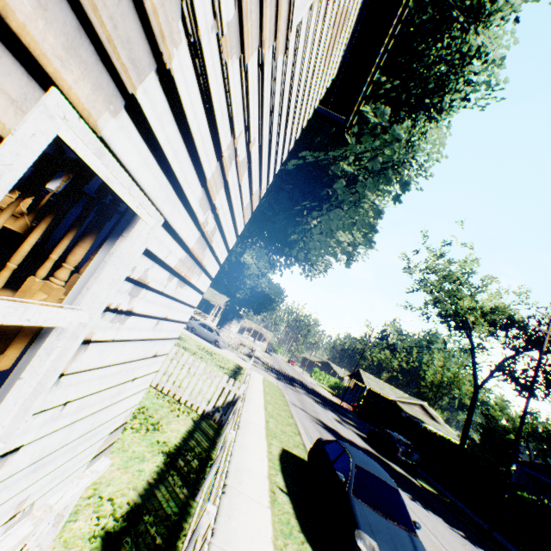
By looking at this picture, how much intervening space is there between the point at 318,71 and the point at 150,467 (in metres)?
7.34

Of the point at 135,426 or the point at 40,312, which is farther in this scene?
the point at 135,426

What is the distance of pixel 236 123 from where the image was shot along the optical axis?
7.24 ft

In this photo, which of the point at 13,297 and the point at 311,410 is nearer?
the point at 13,297

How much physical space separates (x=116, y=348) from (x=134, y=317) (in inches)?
10.9

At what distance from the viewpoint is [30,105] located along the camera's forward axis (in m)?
0.85

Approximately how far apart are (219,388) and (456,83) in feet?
53.7

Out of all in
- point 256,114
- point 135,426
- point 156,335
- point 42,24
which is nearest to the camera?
point 42,24

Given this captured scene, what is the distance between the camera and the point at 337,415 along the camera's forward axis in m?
27.1

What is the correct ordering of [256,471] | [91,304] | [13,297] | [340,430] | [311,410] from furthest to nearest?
[311,410]
[340,430]
[256,471]
[13,297]
[91,304]

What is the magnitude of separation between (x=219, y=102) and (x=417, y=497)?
722 inches

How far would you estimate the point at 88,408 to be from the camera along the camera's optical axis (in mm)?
2262

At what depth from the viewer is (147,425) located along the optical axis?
6707 mm

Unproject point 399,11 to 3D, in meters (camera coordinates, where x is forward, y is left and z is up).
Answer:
(4.32, -1.95, 4.14)

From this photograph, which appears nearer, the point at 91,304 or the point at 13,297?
the point at 91,304

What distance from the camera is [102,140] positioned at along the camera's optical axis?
1.15 meters

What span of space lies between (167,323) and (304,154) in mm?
8562

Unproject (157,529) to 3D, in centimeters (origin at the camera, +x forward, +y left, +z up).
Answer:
(406, 173, -375)

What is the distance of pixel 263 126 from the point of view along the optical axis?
9.24ft

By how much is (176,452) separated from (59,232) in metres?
5.36

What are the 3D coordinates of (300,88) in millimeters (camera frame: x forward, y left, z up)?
(3332, -307, 2265)

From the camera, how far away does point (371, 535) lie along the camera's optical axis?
5164 mm

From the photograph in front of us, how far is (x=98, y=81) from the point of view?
101 cm
